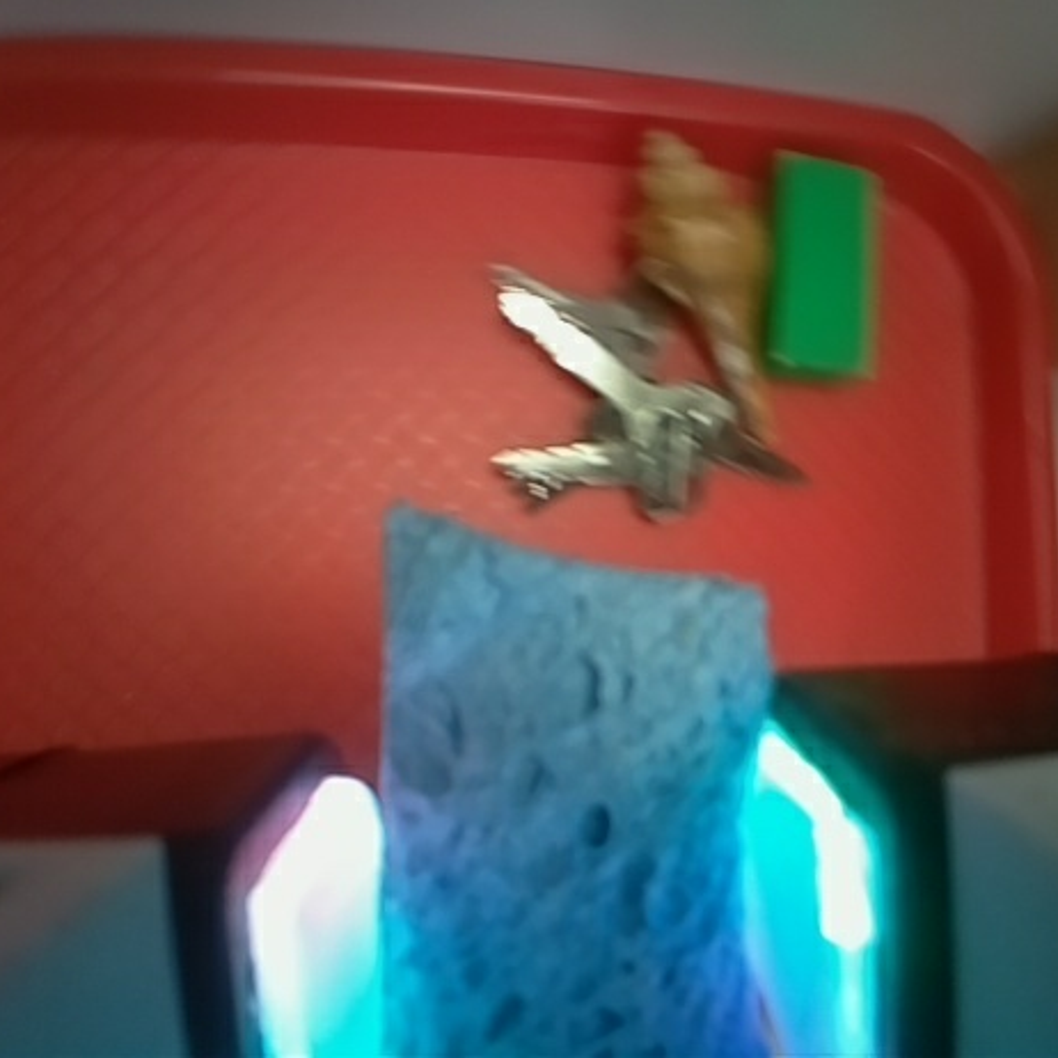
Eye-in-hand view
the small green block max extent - 61 mm.
